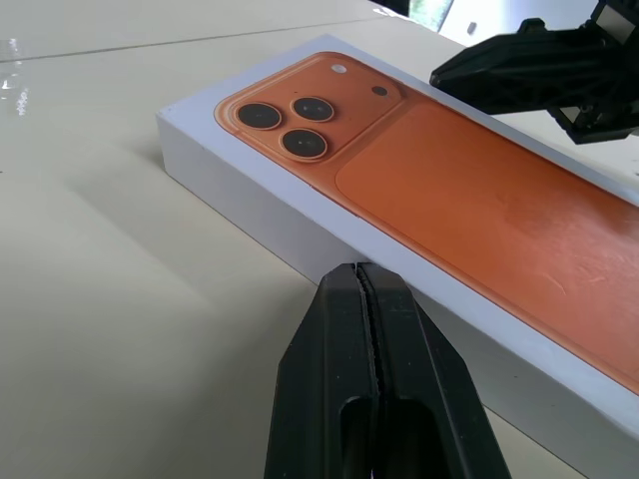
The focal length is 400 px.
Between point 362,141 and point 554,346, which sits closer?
point 554,346

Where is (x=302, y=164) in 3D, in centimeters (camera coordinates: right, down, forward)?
(-0.5, -2.2, 11.3)

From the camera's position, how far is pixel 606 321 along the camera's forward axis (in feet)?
0.316

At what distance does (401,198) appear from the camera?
111 millimetres

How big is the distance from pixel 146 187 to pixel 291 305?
0.064 m

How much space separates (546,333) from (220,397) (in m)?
0.075

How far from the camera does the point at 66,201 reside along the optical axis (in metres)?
0.116

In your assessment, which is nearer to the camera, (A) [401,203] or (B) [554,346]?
(B) [554,346]

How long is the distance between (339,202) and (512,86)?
0.332 ft

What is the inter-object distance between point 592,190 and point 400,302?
10.2cm

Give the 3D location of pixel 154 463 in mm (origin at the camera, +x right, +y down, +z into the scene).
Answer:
(-32, 42, 74)

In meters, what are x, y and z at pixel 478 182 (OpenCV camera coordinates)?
(0.050, -0.019, 0.124)

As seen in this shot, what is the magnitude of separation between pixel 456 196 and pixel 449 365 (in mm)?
66

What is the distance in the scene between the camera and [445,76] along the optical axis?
0.159m

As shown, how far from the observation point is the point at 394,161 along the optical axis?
12.2 centimetres

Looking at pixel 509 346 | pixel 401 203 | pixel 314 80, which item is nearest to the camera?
pixel 509 346

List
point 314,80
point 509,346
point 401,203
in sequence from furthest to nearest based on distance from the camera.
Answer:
1. point 314,80
2. point 401,203
3. point 509,346

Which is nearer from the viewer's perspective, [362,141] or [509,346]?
[509,346]

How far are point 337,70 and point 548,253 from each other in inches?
3.97

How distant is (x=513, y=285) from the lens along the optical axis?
0.097 m

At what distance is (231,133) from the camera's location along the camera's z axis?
0.117 meters

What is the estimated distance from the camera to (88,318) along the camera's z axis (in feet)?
0.302

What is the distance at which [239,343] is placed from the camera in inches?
3.86
